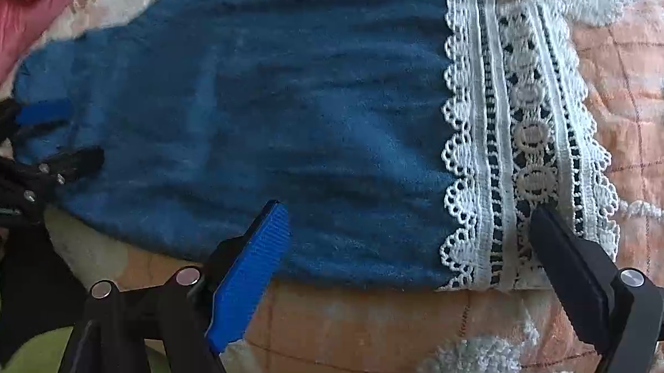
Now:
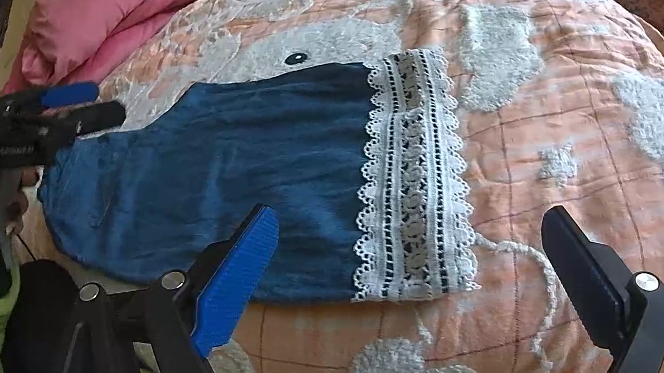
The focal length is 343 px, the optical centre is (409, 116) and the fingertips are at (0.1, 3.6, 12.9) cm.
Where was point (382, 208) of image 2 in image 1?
[482, 138]
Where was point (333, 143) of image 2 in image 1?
[391, 36]
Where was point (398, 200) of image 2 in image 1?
[506, 128]
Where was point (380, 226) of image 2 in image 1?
[483, 169]
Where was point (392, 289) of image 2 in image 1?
[505, 273]
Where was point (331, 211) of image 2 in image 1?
[395, 135]
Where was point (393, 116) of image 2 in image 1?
[481, 8]
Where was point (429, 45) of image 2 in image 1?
out of view
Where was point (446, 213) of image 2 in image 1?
[584, 160]
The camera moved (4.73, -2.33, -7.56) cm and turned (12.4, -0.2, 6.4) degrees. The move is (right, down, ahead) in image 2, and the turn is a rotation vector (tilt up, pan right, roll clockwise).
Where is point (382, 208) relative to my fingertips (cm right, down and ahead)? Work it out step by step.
Same point in image 1: (482, 138)
Lens distortion: small
Corrected for the turn = (482, 138) rotated by (-12.4, 0.2, -6.4) degrees = (492, 206)
Parallax in x = 492 - 382 = 110 px
Pixels from centre = 492 - 409 = 83 px
Depth = (focal length × move right - pixels from centre × move ahead) / parallax = (343 × 4.73 - 83 × (-7.56)) / 110 = (1622.39 - (-627.48)) / 110 = 2249.87 / 110 = 20.5 cm
Right of the camera = (x - centre x) × depth / focal length = (382 - 409) × 20.5 / 343 = -1.6 cm
Down from the camera = (y - centre y) × depth / focal length = (208 - 116) × 20.5 / 343 = 5.5 cm
Offset = (right, down, depth) - fingertips = (-1.6, 5.5, 20.5) - (0.1, 3.6, 12.9) = (-1.7, 1.9, 7.6) cm
Between the fingers? no
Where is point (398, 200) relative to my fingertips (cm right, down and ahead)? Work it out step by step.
Same point in image 1: (506, 128)
Lens distortion: small
Corrected for the turn = (506, 128) rotated by (-12.4, 0.2, -6.4) degrees = (515, 192)
Parallax in x = 515 - 398 = 117 px
Pixels from centre = 515 - 409 = 106 px
Depth = (focal length × move right - pixels from centre × move ahead) / parallax = (343 × 4.73 - 106 × (-7.56)) / 117 = (1622.39 - (-801.36)) / 117 = 2423.75 / 117 = 20.7 cm
Right of the camera = (x - centre x) × depth / focal length = (398 - 409) × 20.7 / 343 = -0.7 cm
Down from the camera = (y - centre y) × depth / focal length = (200 - 116) × 20.7 / 343 = 5.1 cm
Offset = (right, down, depth) - fingertips = (-0.7, 5.1, 20.7) - (0.1, 3.6, 12.9) = (-0.8, 1.5, 7.8) cm
Between the fingers? no
